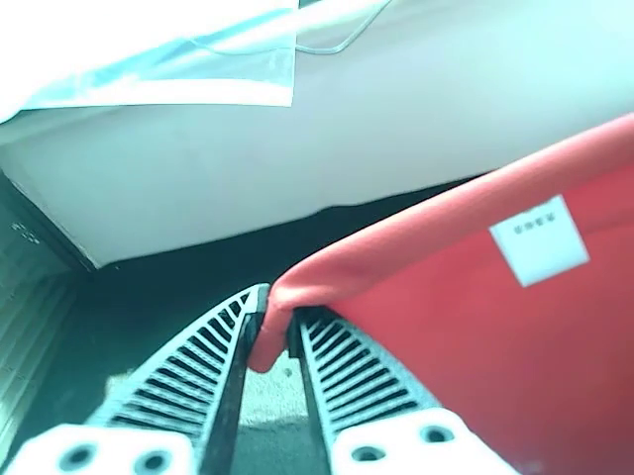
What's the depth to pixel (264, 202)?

~711 mm

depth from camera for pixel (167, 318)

~679 mm

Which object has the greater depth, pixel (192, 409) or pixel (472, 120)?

pixel (472, 120)

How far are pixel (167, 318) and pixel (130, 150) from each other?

~252 mm

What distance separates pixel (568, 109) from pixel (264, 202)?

~449 mm

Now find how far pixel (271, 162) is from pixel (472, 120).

~288 mm

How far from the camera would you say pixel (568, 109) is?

~599 mm

